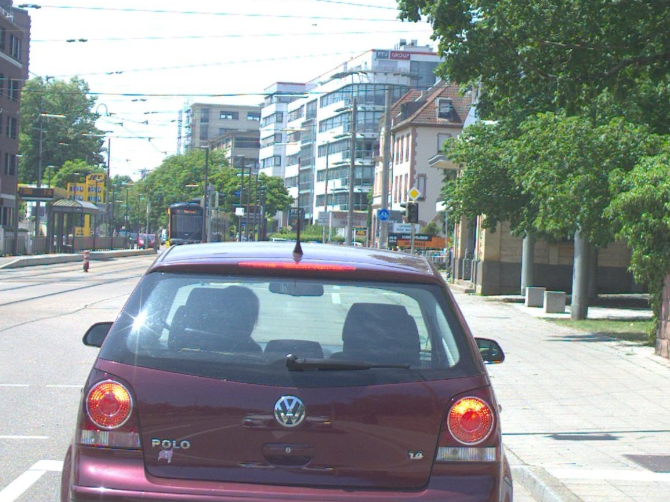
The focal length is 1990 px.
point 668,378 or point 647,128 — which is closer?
point 668,378

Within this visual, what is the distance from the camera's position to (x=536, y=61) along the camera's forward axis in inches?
1219

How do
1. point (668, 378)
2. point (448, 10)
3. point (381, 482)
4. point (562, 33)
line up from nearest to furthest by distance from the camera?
point (381, 482)
point (668, 378)
point (562, 33)
point (448, 10)

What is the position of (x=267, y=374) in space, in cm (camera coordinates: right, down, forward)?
(-23, 42, 685)

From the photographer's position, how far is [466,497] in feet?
22.2

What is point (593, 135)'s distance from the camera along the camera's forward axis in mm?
40453

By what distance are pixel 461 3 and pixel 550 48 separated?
2.03 metres

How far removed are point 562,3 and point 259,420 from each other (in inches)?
903

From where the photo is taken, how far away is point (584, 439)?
15.6 m

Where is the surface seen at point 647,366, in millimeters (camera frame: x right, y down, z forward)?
(3653, 1341, 23264)

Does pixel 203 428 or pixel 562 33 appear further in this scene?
pixel 562 33

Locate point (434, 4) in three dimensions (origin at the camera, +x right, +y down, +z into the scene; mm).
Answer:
(1493, -3679, 29908)

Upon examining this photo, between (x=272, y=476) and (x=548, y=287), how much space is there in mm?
44078

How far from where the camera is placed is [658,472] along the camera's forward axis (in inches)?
501

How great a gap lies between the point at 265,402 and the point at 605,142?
3653cm

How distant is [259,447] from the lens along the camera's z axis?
22.0ft

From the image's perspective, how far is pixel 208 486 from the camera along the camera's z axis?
266 inches

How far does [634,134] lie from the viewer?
130 feet

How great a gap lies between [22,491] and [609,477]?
12.1 feet

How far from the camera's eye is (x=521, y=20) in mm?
27606

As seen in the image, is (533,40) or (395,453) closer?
(395,453)

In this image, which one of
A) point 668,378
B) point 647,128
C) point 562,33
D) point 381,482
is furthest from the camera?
point 647,128

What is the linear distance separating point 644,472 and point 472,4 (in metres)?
17.7
